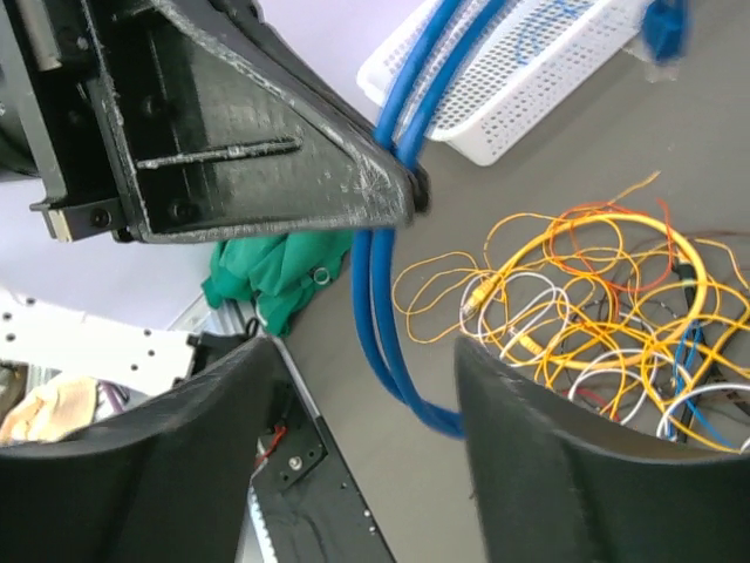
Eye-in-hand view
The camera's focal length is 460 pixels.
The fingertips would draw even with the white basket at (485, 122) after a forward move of 37.5 cm.
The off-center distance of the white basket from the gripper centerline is 12.5 cm right.
